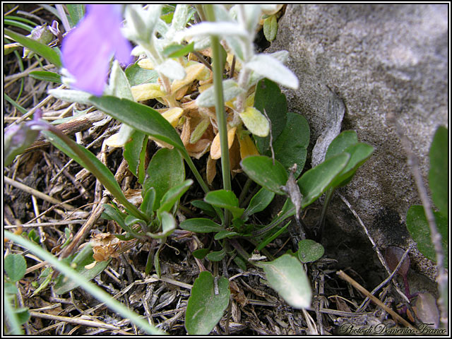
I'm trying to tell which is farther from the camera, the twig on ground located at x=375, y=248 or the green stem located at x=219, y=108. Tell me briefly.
The twig on ground, by depth.
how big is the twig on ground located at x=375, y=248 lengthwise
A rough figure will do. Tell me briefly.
Maybe 2 inches.
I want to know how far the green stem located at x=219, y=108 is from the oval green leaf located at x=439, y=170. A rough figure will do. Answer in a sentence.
It comes to 3 inches.
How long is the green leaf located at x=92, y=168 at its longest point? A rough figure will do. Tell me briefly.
Maybe 2 inches.
